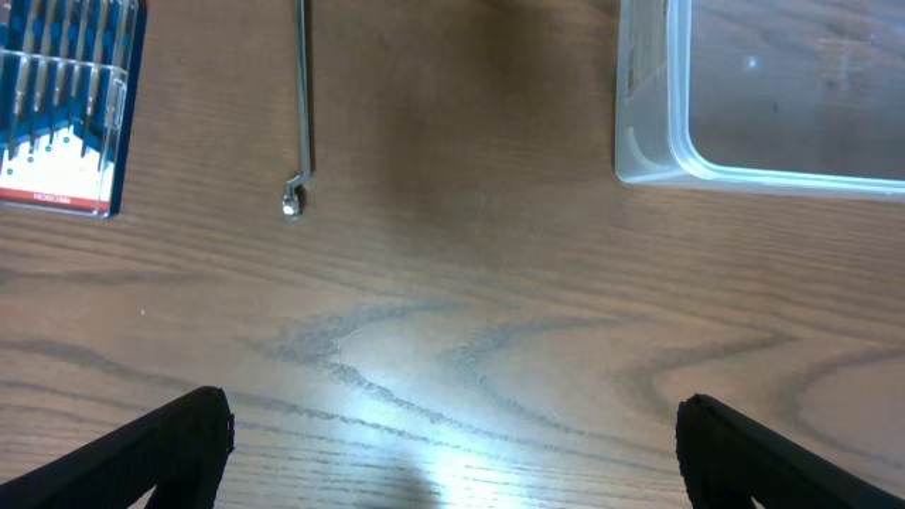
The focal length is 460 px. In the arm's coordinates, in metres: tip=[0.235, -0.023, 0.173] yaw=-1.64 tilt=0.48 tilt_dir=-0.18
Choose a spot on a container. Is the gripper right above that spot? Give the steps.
Container: pixel (761, 79)
Where the gripper would land: (436, 315)
Error right in the image ~ 0.203 m
Error up in the image ~ 0.149 m
Image right, in the arm's axes = (cos(yaw), sin(yaw)) = (cos(-1.64), sin(-1.64)) = (-0.069, -0.998)
Image up, in the arm's axes = (-sin(yaw), cos(yaw)) = (0.998, -0.069)
Move = error right * image right + error up * image up = 0.203 * (-0.069, -0.998) + 0.149 * (0.998, -0.069) = (0.135, -0.213) m
Target = tip + move = (0.235, -0.023) + (0.135, -0.213) = (0.370, -0.236) m
Length of the move = sqrt(0.135**2 + (-0.213)**2) = 0.252 m
Lined up (within 0.02 m)? 0.252 >= 0.02, so no
